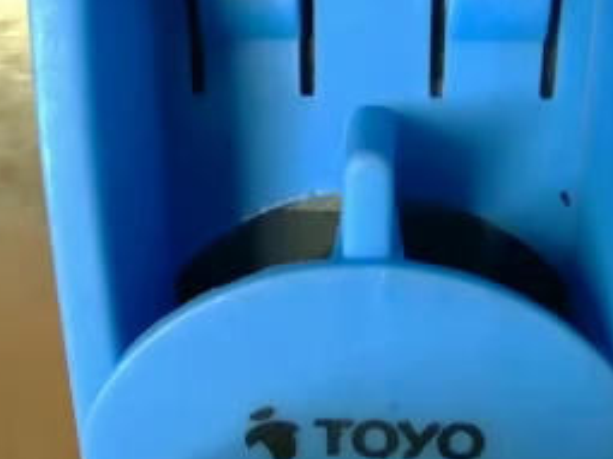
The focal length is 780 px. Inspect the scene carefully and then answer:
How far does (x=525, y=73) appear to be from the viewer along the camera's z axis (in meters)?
0.065

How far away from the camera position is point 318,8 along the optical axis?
0.217ft

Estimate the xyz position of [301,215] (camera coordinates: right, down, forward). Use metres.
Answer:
(0.000, -0.001, 0.072)

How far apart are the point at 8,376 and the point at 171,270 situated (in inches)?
1.62

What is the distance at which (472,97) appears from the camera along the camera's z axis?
66 millimetres

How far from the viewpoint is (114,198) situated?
6.4 centimetres

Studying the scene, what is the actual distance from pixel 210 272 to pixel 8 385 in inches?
1.74

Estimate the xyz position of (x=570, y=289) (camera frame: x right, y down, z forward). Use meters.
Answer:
(0.024, 0.005, 0.068)

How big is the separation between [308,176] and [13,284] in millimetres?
45

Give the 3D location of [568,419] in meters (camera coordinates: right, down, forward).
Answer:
(0.021, 0.015, 0.060)

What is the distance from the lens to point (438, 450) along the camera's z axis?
0.062 metres

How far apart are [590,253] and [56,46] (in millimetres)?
46

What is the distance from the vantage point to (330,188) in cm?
7.1

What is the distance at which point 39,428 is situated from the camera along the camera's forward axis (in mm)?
103

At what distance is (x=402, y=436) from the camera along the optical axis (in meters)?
0.062

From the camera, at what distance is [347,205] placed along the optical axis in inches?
2.41

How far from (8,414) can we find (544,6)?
83 millimetres

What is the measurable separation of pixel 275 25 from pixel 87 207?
22 millimetres
